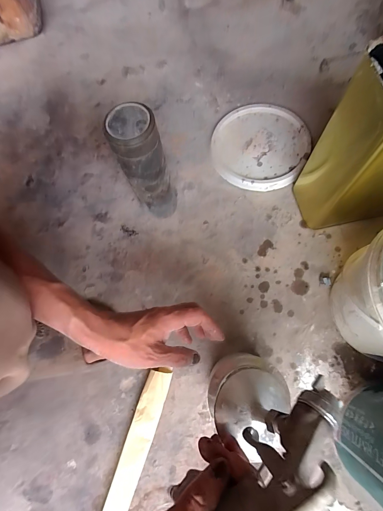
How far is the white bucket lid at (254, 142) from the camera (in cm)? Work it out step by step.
Opposite edges: (210, 147), (311, 147)
True span ≈ 20.7 cm
Apparent span = 311 - 210 = 101 px
Focal length ≈ 270 px
Depth = focal length · true span / apparent span = 270 · 20.7 / 101 = 55.3 cm
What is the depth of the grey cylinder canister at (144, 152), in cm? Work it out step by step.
Opposite edges: (126, 102), (160, 217)
True span ≈ 19.6 cm
Apparent span = √((160 - 126)² + (217 - 102)²) = 120 px
Depth = focal length · true span / apparent span = 270 · 19.6 / 120 = 44.1 cm
